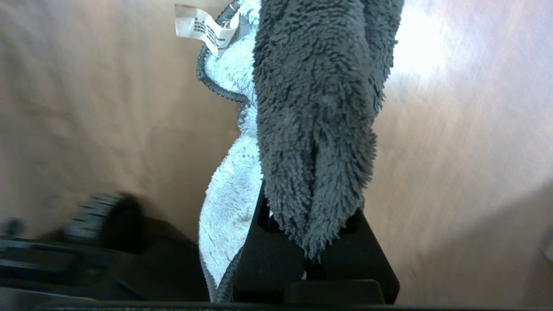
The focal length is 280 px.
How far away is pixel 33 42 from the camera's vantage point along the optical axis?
42.2cm

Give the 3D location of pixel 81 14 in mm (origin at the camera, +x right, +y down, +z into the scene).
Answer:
(-298, -214, 407)

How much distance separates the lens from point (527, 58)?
38.0 cm

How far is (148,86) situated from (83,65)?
10.8cm

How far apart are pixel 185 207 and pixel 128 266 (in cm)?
16.4

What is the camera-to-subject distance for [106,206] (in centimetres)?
45.3

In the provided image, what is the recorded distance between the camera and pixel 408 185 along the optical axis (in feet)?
1.533

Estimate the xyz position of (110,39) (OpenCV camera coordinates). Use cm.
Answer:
(-25.9, -18.2, 41.7)

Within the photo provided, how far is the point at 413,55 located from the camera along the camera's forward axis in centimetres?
39.1

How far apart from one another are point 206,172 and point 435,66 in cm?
39.9

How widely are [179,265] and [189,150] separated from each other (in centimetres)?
19.0

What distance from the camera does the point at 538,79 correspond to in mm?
389

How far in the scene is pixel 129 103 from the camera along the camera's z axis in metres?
0.452

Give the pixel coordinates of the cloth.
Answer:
[315, 108]

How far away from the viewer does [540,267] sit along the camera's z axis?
493 mm
